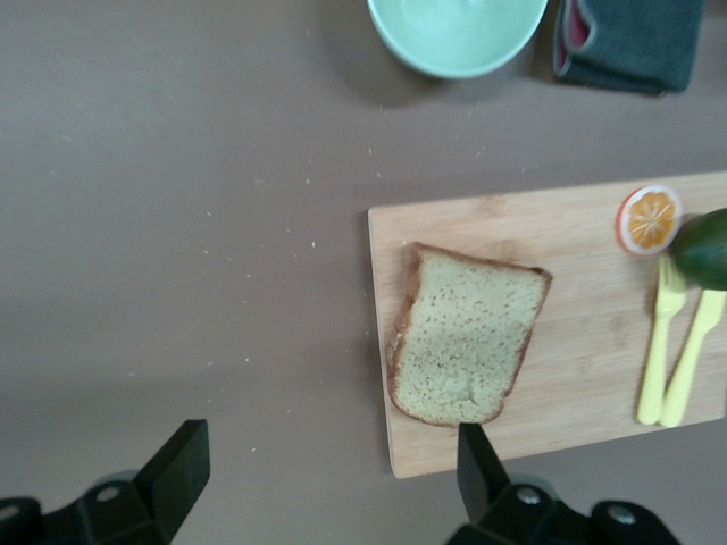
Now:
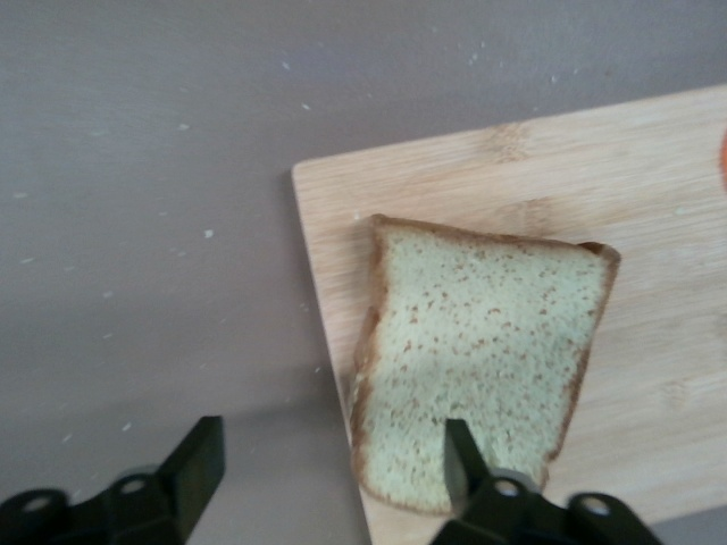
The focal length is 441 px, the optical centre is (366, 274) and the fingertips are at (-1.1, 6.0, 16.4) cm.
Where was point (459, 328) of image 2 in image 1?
[458, 311]
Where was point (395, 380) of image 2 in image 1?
[419, 339]
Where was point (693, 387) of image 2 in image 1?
[595, 361]
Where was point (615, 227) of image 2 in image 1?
[552, 259]
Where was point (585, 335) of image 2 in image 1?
[530, 321]
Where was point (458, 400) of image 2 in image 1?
[454, 354]
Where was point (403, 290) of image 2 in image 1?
[429, 286]
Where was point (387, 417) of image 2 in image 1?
[412, 360]
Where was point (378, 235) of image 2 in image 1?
[418, 254]
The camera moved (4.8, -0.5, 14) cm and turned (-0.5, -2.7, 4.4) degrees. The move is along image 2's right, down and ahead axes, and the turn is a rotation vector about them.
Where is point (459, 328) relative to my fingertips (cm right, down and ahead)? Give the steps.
In image 1: (458, 311)
Lens distortion: small
Without the rotation = (458, 311) rotated by (0.5, 2.7, -4.4) degrees = (482, 299)
Shift in y = 299 − 328 = -29 px
Pixels from centre = 299 − 274 = 25 px
Depth = (focal length × move down − pixels from centre × move ahead) / shift = (441 × (-0.5) − 25 × 14) / (-29) = (-220.5 − 350) / (-29) = -570.5 / (-29) = 19.7 cm
Right of the camera = (x − centre x) × depth / focal length = (459 − 366) × 19.7 / 441 = 4.2 cm
Down from the camera = (y − centre y) × depth / focal length = (328 − 274) × 19.7 / 441 = 2.4 cm
From the fingertips = (right, down, depth) − fingertips = (4.2, 2.4, 19.7) − (-1.1, 6.0, 16.4) = (5.3, -3.6, 3.3) cm
Between the fingers? no
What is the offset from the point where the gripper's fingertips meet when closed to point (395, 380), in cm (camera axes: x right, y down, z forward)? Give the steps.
In image 1: (419, 339)
Lens distortion: small
Without the rotation = (419, 339) rotated by (0.5, 2.7, -4.4) degrees = (445, 330)
Shift in x = 445 − 395 = 50 px
Pixels from centre = 445 − 366 = 79 px
Depth = (focal length × move right − pixels from centre × move ahead) / shift = (441 × 4.8 − 79 × 14) / 50 = (2116.8 − 1106) / 50 = 1010.8 / 50 = 20.2 cm
Right of the camera = (x − centre x) × depth / focal length = (395 − 366) × 20.2 / 441 = 1.3 cm
Down from the camera = (y − centre y) × depth / focal length = (380 − 274) × 20.2 / 441 = 4.9 cm
From the fingertips = (right, down, depth) − fingertips = (1.3, 4.9, 20.2) − (-1.1, 6.0, 16.4) = (2.4, -1.1, 3.8) cm
Between the fingers? no
